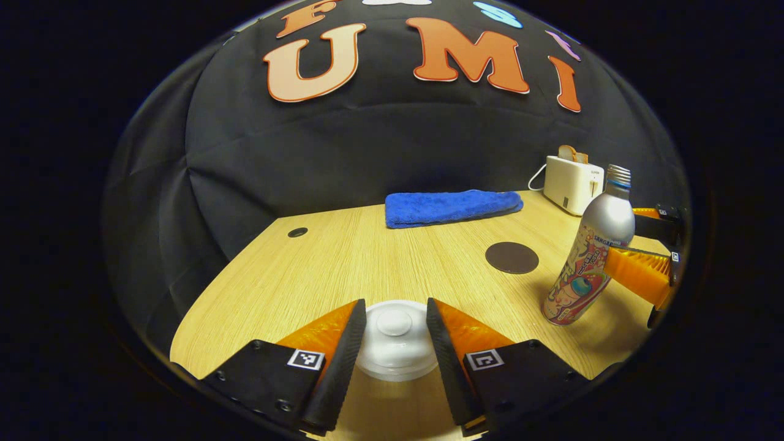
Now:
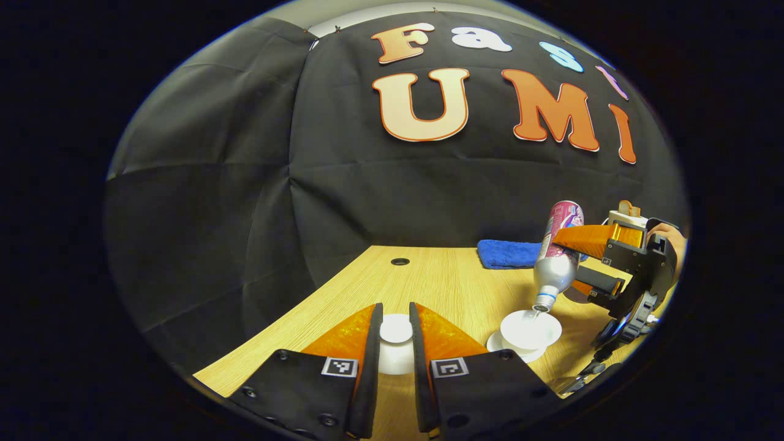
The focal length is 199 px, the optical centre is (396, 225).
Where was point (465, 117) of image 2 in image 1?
[354, 66]
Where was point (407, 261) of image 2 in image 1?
[305, 230]
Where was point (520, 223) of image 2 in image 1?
[432, 171]
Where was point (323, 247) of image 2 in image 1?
[232, 231]
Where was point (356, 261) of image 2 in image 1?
[256, 240]
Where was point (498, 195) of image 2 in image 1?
[398, 144]
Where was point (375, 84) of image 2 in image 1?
[265, 57]
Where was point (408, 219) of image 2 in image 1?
[304, 184]
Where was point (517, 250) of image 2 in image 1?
[430, 202]
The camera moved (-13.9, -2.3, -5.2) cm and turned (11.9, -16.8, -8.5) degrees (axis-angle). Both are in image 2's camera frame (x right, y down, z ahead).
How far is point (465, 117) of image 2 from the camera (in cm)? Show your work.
Match in image 1: (354, 66)
Lens distortion: too large to triangulate
Depth ≈ 51.0 cm
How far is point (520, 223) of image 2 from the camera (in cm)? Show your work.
Match in image 1: (432, 171)
Lens distortion: too large to triangulate
Depth ≈ 57.5 cm
